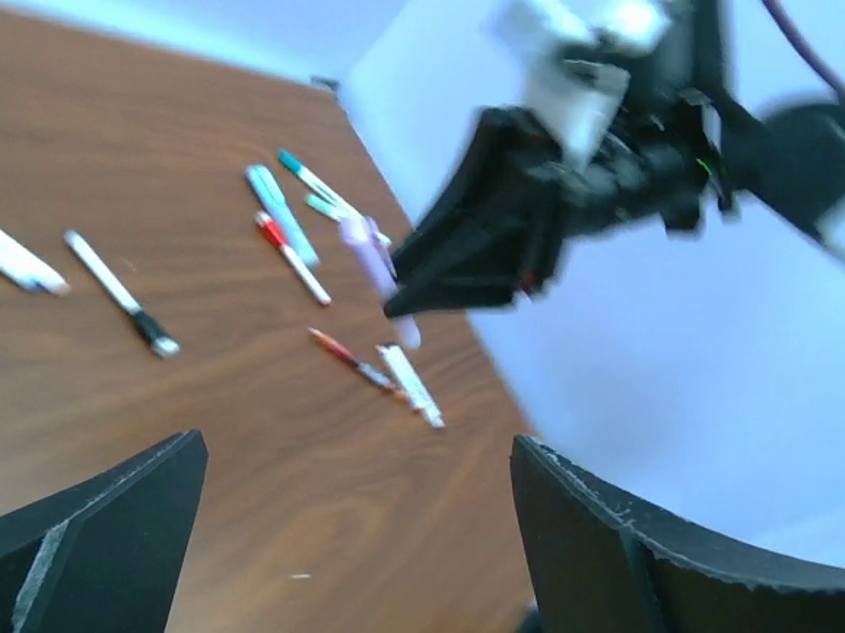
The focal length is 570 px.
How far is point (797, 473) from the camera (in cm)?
65.0
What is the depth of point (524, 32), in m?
0.25
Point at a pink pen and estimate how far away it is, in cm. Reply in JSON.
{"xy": [359, 234], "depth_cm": 31.1}
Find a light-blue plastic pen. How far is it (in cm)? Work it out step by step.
Location: (259, 175)
Edge pixels: (253, 165), (309, 266)
Apparent span = sqrt((309 - 253)**2 + (266 - 165)**2) = 115 px
Actual span ~ 12.2 cm
Depth = focal length * actual span / apparent span = 570 * 12.2 / 115 = 60.5 cm
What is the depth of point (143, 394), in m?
0.40
